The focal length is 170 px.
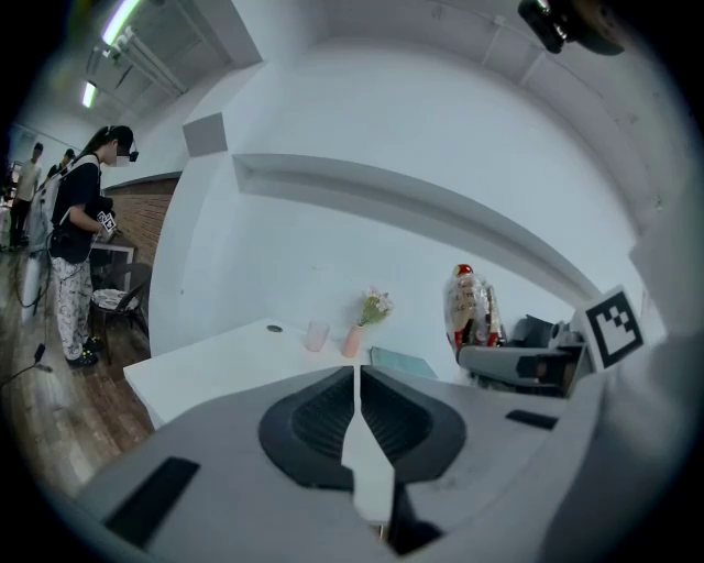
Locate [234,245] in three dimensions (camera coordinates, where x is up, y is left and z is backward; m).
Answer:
(0.190, 0.631, -0.774)

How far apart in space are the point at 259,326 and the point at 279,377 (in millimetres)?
307

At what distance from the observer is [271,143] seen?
59.6 centimetres

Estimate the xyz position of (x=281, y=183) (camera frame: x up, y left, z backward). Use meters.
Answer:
(0.513, 0.372, -0.754)

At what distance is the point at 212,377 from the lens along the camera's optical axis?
0.875 ft

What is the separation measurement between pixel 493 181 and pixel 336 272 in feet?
2.613

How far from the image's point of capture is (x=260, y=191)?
0.766 m

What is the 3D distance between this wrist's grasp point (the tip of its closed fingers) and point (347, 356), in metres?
0.536

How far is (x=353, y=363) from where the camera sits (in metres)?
0.562

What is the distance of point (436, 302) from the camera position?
68.1 cm

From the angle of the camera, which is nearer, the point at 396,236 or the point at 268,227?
the point at 396,236

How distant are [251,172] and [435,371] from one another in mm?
1443

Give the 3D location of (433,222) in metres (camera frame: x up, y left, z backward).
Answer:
(0.266, -0.370, -0.685)

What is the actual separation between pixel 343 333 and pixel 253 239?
25.58 inches

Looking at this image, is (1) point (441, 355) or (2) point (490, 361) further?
(1) point (441, 355)

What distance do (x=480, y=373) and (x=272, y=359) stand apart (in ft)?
1.612

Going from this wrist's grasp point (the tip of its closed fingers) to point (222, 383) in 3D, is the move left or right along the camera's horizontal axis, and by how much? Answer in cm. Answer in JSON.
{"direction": "left", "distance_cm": 28.5}

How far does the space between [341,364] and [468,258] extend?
2.304ft

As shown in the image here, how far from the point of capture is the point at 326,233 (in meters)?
0.727

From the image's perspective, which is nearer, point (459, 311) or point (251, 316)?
point (459, 311)

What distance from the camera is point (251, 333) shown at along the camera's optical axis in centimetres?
52.2

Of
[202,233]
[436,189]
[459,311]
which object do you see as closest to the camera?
[459,311]

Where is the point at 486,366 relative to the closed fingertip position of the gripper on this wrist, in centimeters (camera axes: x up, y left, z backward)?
(-2.5, -11.4, -0.6)

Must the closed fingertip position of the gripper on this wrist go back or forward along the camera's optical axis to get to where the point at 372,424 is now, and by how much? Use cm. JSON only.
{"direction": "back", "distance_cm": 2.4}

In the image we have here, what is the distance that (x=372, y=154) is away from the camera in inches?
21.84

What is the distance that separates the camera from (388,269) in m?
0.701

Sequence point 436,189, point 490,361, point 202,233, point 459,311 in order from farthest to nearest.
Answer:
point 202,233
point 436,189
point 459,311
point 490,361
